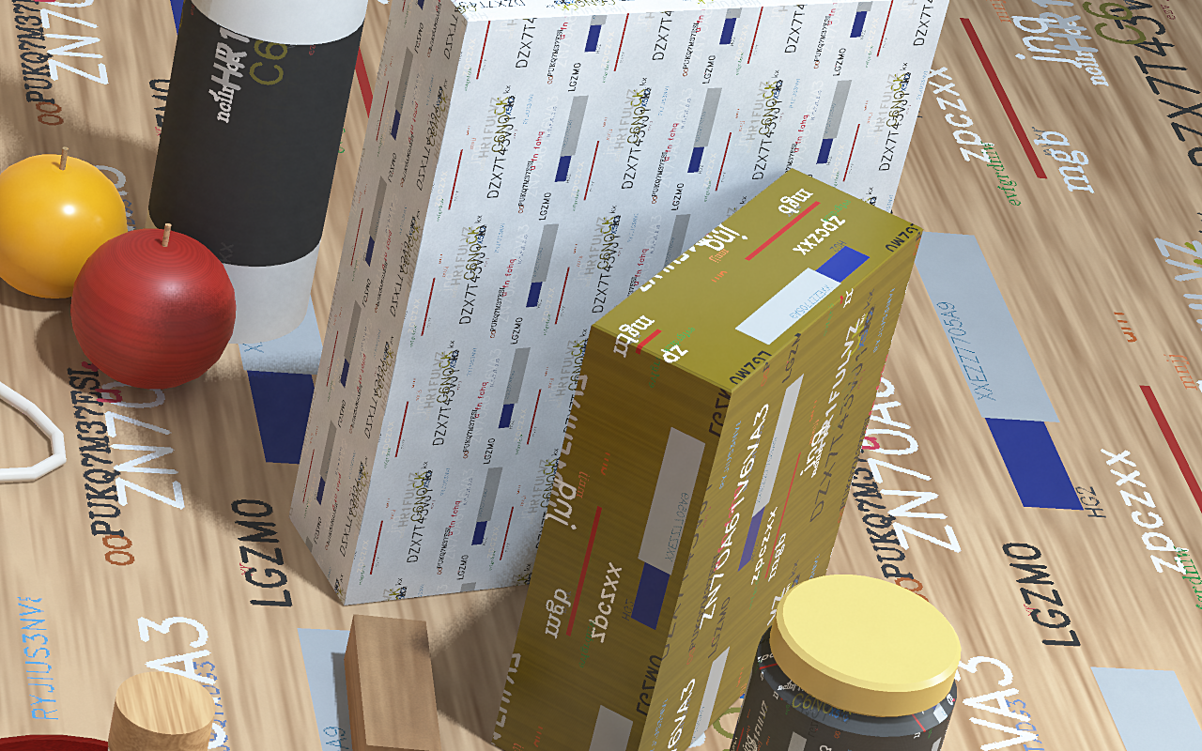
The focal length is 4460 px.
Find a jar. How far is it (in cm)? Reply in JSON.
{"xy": [851, 671], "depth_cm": 158.3}
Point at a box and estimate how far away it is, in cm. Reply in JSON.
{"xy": [704, 469], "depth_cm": 162.4}
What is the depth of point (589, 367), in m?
1.631
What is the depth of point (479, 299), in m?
1.720
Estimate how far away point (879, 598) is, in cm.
162.4
